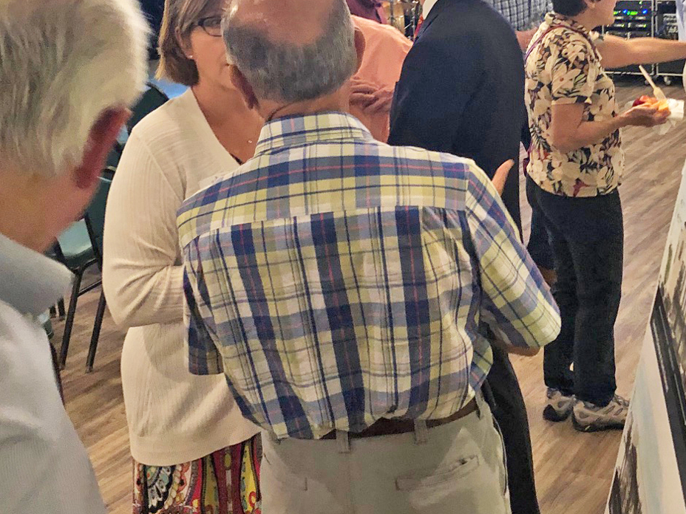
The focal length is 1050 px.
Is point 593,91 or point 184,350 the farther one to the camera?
point 593,91

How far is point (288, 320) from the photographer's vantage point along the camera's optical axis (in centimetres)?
155

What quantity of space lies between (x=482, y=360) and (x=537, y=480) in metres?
1.51

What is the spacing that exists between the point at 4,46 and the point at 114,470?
2596 mm

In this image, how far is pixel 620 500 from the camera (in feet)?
5.18

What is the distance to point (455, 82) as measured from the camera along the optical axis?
234cm

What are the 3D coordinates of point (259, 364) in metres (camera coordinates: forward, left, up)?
(1.60, 0.12, -0.16)

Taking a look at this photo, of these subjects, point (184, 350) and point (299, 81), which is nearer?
point (299, 81)

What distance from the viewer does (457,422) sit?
5.54 feet

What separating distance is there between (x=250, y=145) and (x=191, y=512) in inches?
25.3

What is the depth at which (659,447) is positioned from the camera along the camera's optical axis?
1.34 meters

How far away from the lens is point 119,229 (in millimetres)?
1783

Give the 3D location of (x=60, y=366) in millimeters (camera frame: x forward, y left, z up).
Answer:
(4049, 1039, -396)

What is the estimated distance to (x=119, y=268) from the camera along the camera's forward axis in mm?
1764

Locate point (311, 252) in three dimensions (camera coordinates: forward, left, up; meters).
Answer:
(1.51, 0.04, 0.01)

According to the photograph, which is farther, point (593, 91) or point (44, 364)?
point (593, 91)

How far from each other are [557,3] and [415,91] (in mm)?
776

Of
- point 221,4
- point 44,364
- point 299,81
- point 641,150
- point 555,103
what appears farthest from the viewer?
point 641,150

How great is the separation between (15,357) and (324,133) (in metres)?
0.76

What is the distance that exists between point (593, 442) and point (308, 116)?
2061mm

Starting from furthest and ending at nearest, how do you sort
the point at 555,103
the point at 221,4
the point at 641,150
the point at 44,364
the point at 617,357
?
the point at 641,150 → the point at 617,357 → the point at 555,103 → the point at 221,4 → the point at 44,364

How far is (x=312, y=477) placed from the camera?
170cm

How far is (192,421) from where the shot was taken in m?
1.83
